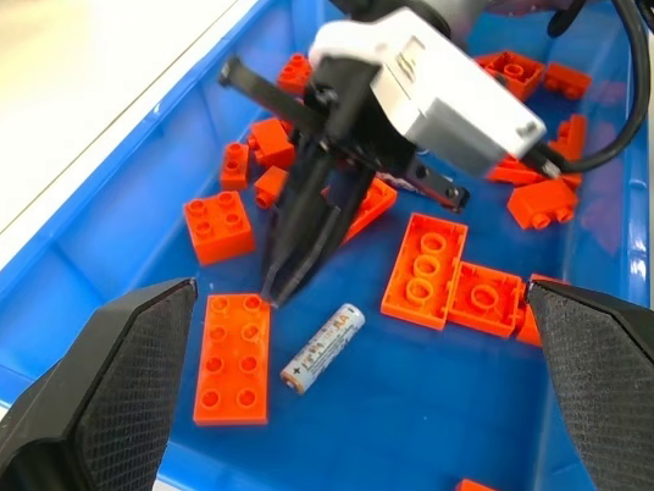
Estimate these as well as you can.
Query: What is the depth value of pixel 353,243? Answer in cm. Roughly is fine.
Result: 25 centimetres
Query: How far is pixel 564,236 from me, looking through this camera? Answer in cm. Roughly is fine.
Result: 25 centimetres
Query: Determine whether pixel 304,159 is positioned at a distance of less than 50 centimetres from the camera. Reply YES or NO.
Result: YES
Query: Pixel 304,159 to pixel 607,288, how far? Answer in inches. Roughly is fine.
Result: 5 inches
